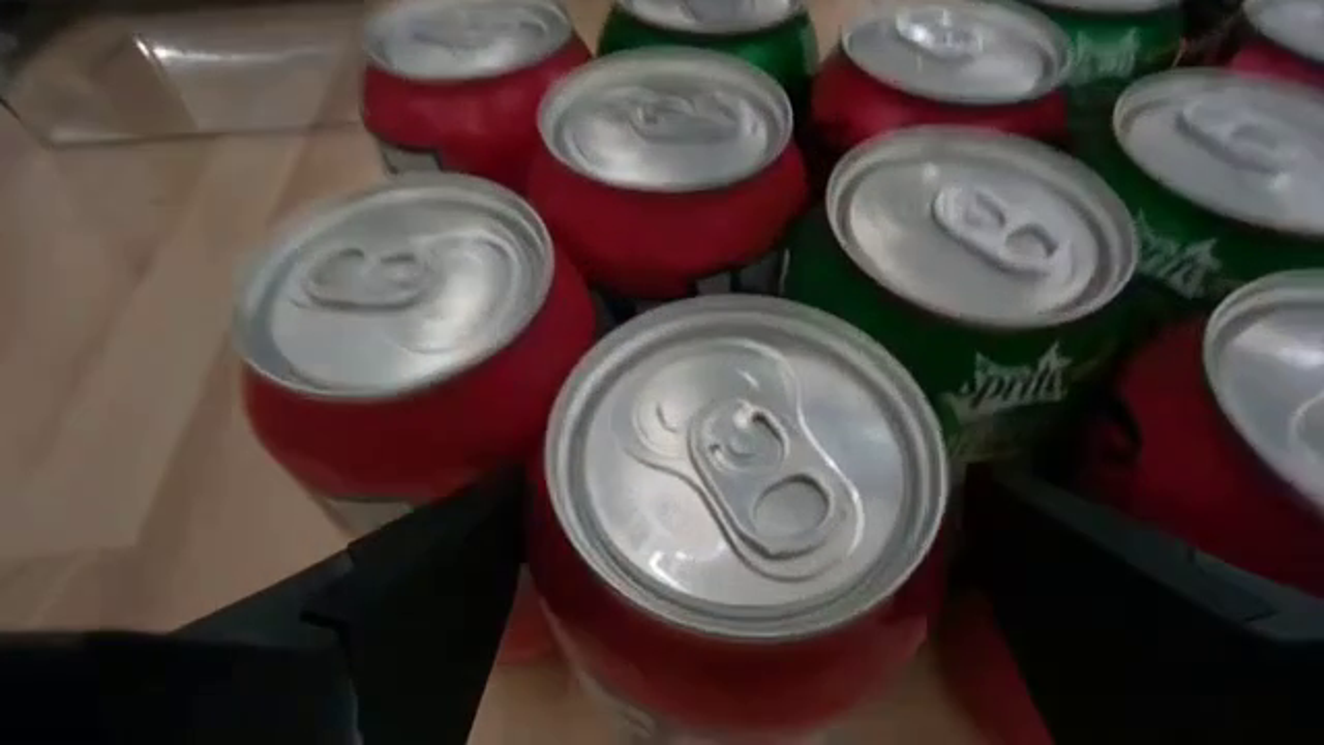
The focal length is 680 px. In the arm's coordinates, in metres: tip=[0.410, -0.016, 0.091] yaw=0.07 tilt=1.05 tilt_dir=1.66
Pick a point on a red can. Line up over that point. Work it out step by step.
Red can: pixel (739, 487)
Spot straight below the gripper: (734, 489)
Error right in the picture ≈ -0.001 m
Error up in the picture ≈ -0.011 m
Picture right, in the arm's axes = (cos(yaw), sin(yaw)) = (cos(0.07), sin(0.07)) = (0.998, 0.070)
Picture up, in the arm's axes = (-sin(yaw), cos(yaw)) = (-0.070, 0.998)
Move = error right × picture right + error up × picture up = -0.001 × (0.998, 0.070) + (-0.011) × (-0.070, 0.998) = (0.000, -0.011) m
Goal = tip + move = (0.410, -0.016) + (0.000, -0.011) = (0.410, -0.027) m
Length of the move = √(0.000² + (-0.011)²) = 0.011 m
Lined up before moving (within 0.02 m)? 0.011 < 0.02, so yes
